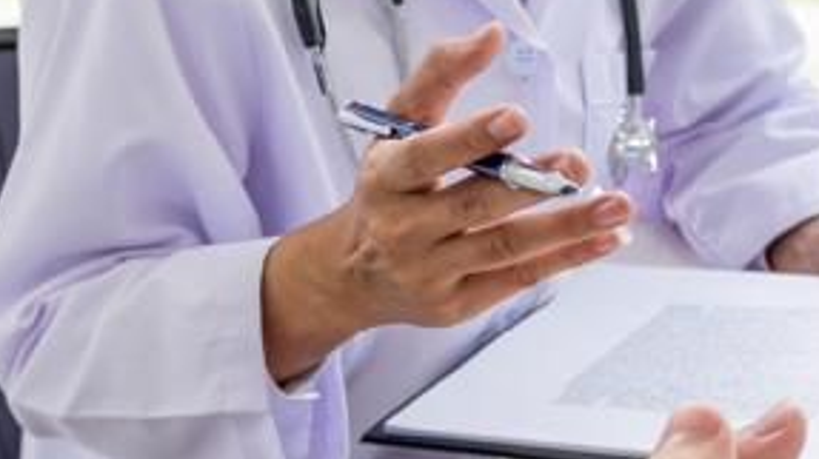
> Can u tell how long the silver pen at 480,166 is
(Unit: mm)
approximately 114 millimeters
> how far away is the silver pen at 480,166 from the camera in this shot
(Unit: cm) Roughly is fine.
approximately 112 centimeters
